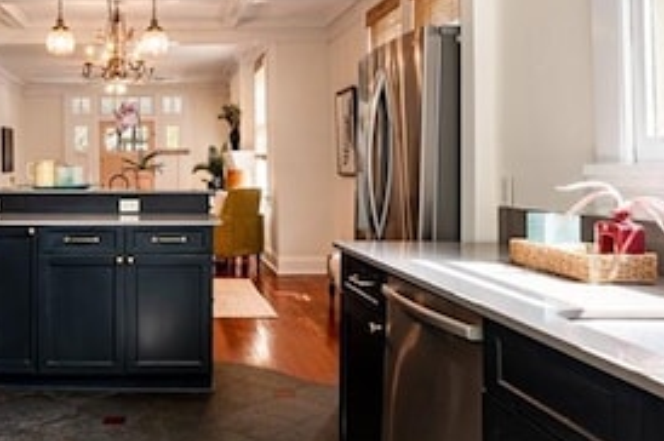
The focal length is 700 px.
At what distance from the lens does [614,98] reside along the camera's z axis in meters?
2.25

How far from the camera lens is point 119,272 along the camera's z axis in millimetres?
3625

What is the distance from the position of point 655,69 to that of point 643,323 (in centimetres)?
92

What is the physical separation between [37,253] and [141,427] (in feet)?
3.62

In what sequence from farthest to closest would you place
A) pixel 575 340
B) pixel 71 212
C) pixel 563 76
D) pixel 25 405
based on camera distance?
pixel 71 212, pixel 25 405, pixel 563 76, pixel 575 340

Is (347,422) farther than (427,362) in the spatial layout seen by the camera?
Yes

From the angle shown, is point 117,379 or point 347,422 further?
point 117,379

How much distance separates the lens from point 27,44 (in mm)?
7631

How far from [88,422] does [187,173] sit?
30.9 feet

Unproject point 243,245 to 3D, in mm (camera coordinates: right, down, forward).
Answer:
(-993, 271, 7516)

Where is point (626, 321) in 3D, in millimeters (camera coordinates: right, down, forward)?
(554, 196, 1581)

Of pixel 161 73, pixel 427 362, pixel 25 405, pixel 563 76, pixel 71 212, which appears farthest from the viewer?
pixel 161 73

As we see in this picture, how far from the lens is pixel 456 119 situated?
3.05 meters

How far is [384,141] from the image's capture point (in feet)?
10.6

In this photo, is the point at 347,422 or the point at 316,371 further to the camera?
the point at 316,371

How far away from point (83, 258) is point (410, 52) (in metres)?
1.96

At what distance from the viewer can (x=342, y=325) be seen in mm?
2906

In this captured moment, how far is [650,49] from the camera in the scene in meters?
2.19

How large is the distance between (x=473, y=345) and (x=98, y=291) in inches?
98.0

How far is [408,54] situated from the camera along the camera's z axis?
9.98 ft

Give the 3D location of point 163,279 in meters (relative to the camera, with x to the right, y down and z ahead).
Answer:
(-0.92, 0.32, 3.70)

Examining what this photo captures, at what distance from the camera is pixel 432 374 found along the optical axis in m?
1.89

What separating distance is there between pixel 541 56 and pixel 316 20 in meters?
5.16
